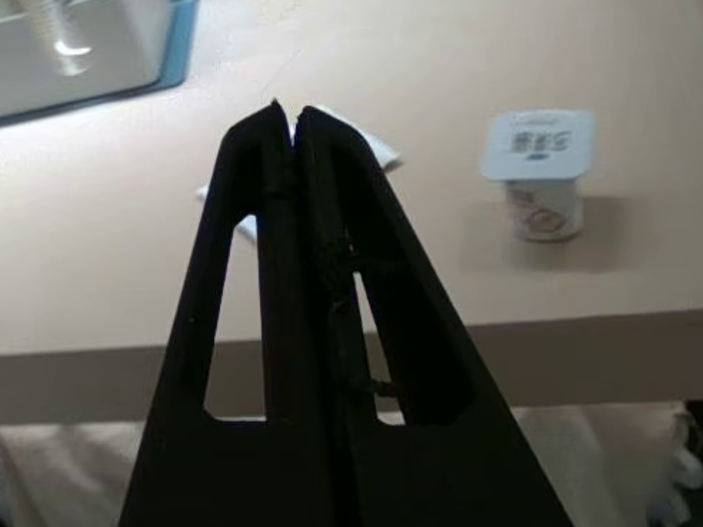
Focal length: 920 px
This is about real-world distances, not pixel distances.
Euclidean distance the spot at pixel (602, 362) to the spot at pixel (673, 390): 53 mm
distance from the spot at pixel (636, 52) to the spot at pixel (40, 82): 501 mm
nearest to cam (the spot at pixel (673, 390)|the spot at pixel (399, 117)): the spot at pixel (673, 390)
